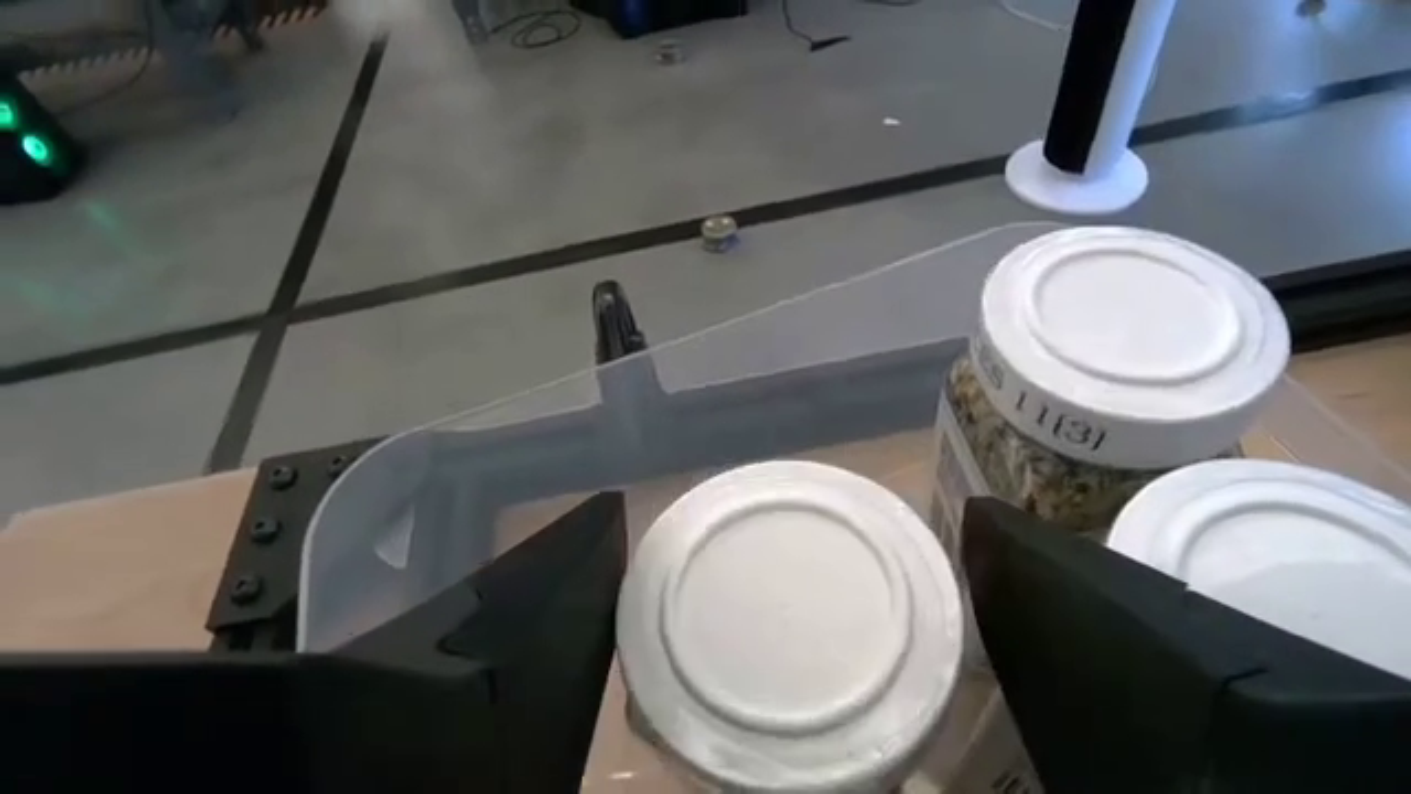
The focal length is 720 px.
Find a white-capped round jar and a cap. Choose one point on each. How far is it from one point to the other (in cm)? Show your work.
White-capped round jar: at (790, 629), depth ≈ 8.6 cm
Cap: at (1282, 539), depth ≈ 8.7 cm
Gap across the image ≈ 6.2 cm
Depth gap = 8.7 - 8.6 = 0.1 cm
Total distance = √(gap across the image² + depth gap²) = √(6.2² + 0.1²) = 6.2 cm
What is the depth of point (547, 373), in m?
1.46
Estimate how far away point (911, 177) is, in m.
1.71
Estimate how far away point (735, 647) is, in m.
0.09
